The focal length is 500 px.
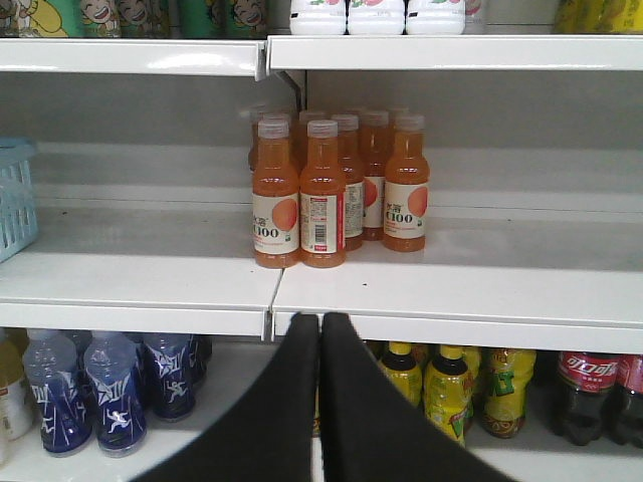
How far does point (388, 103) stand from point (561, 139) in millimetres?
289

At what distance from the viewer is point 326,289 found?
0.630 metres

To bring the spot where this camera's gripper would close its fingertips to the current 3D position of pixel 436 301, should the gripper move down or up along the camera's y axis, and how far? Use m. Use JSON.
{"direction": "down", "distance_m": 0.061}

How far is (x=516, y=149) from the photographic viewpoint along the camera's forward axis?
83.6 cm

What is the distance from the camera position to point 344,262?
0.704 metres

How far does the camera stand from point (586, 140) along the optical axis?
32.21 inches

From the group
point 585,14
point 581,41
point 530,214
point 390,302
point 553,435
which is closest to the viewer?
point 581,41

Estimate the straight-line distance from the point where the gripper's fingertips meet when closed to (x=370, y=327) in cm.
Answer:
47.0

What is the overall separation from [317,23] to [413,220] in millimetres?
309

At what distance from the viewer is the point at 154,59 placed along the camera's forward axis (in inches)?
19.07

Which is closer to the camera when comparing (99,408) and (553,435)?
(99,408)

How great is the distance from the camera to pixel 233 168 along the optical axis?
88.7 centimetres

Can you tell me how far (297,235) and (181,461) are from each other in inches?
24.53

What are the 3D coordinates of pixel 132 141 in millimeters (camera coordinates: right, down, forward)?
(-329, -152, 884)

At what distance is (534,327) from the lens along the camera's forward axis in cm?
55.8

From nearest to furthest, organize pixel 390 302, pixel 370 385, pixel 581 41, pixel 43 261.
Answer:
pixel 370 385 → pixel 581 41 → pixel 390 302 → pixel 43 261

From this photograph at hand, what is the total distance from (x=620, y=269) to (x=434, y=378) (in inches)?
11.57

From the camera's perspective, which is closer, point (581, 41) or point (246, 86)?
point (581, 41)

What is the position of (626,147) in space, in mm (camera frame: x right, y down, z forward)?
(502, -131, 814)

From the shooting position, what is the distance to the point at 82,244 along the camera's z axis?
2.507ft

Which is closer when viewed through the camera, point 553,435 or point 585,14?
point 585,14

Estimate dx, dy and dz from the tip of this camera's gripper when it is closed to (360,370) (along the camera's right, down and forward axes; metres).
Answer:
(0.007, -0.004, -0.031)

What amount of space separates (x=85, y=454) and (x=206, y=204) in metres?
0.439

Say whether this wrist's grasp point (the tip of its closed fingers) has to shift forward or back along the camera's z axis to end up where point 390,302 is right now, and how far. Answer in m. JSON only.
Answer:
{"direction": "forward", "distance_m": 0.479}

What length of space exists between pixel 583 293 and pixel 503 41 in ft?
1.122

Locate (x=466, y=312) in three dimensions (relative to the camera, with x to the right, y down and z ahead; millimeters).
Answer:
(171, 100, 577)

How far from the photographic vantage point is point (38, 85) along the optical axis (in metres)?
0.861
